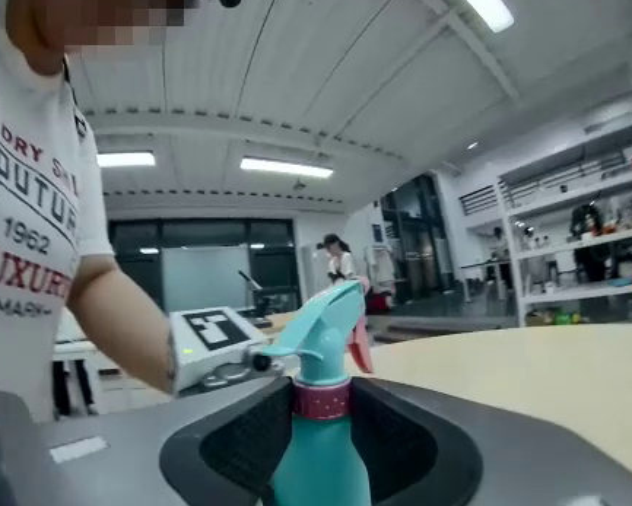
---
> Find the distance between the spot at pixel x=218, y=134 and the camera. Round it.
About 2.2m.
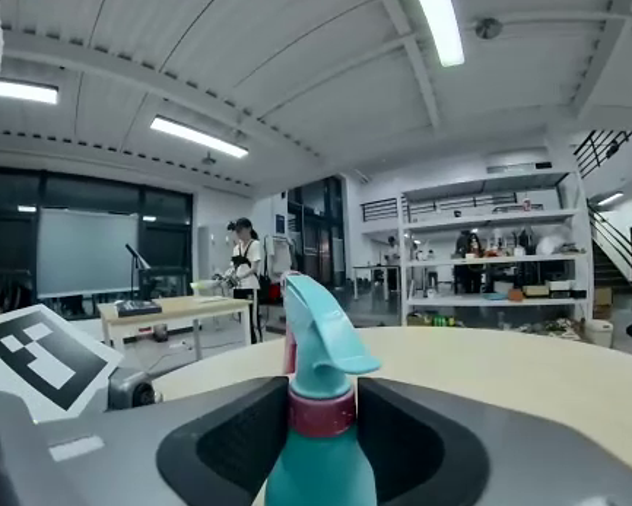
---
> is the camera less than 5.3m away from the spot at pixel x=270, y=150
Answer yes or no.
Yes.
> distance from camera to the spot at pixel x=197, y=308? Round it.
About 1.3m.
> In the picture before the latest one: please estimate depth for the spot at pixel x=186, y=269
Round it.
About 3.8m.
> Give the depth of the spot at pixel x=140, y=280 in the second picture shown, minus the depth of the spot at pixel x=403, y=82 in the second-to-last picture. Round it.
1.2m.
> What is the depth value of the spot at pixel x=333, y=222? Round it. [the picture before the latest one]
About 4.9m.
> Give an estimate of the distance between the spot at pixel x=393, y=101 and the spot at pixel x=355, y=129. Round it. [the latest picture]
About 0.7m.
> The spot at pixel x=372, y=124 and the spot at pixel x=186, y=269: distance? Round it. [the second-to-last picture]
About 3.9m.
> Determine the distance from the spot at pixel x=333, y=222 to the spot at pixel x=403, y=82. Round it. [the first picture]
About 3.2m.
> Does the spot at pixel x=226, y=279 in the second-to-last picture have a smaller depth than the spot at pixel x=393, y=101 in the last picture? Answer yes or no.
No.
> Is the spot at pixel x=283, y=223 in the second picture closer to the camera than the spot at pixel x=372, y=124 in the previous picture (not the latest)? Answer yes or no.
No.
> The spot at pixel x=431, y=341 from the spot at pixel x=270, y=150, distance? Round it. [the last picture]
About 3.5m.
